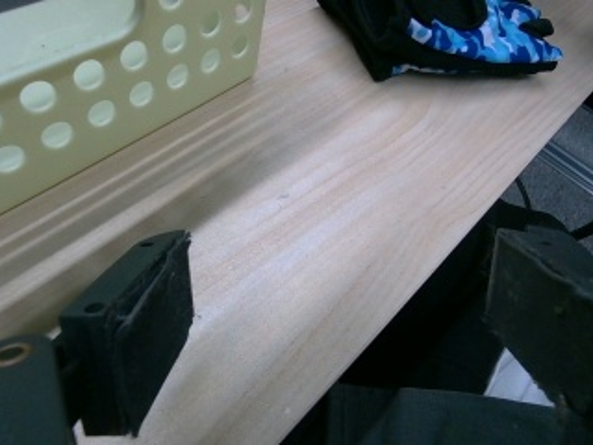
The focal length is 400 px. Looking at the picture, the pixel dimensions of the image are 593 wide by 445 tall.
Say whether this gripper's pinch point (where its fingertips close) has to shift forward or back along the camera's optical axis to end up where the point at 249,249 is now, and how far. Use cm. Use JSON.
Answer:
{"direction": "forward", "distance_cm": 2.6}

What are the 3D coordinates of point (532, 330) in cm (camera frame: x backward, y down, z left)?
(-7.9, 2.2, -4.7)

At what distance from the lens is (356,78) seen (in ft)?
0.640

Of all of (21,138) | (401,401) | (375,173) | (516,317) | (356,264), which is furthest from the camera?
(401,401)

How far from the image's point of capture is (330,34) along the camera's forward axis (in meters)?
0.210

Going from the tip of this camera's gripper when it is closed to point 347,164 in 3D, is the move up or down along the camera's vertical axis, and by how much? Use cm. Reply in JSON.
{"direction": "up", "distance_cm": 3.2}

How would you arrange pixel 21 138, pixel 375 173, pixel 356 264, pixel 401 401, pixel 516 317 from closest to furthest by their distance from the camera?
pixel 516 317, pixel 21 138, pixel 356 264, pixel 375 173, pixel 401 401

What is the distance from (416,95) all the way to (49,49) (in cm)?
16.5

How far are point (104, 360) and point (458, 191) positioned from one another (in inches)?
5.82

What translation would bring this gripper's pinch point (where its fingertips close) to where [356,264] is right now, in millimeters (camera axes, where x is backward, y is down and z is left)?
(-30, 7, -8)

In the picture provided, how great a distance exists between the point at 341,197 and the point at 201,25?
0.078 metres

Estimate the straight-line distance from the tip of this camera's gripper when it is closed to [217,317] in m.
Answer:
0.046

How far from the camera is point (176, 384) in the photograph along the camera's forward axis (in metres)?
0.115

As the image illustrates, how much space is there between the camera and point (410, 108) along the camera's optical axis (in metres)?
0.190

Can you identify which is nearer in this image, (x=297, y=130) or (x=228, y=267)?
(x=228, y=267)

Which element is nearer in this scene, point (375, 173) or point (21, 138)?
point (21, 138)

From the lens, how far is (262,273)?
13.6 cm

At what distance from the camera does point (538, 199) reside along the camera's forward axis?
1080mm

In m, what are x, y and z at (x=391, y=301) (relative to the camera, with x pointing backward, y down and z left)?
(-0.138, 0.027, -0.033)

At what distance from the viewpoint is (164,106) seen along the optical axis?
15.1 cm

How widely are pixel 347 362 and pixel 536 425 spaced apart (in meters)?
0.145

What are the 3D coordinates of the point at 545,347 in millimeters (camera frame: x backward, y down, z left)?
(-75, 24, -48)

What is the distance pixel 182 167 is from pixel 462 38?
14.4 cm

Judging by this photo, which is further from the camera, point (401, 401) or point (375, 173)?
point (401, 401)

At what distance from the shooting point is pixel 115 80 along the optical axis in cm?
12.6

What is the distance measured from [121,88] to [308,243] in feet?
0.262

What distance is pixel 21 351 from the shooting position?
64 mm
